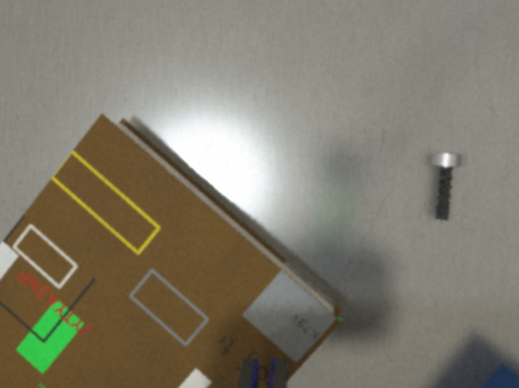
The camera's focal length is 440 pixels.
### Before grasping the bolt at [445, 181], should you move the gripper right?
Yes

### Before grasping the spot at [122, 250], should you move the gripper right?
No

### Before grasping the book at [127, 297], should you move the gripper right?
No

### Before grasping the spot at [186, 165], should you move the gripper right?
No

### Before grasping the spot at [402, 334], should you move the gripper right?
Yes

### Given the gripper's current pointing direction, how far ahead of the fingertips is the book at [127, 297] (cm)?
1.3 cm

